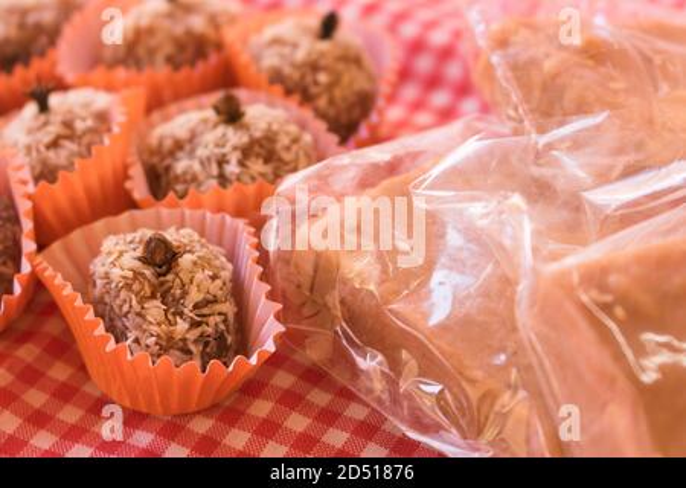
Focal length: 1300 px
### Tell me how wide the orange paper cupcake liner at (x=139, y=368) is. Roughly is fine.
About 44 mm across.

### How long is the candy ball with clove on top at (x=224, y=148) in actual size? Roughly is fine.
Around 34 mm, longest side.

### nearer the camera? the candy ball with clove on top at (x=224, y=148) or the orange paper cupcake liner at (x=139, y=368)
The orange paper cupcake liner, I think.

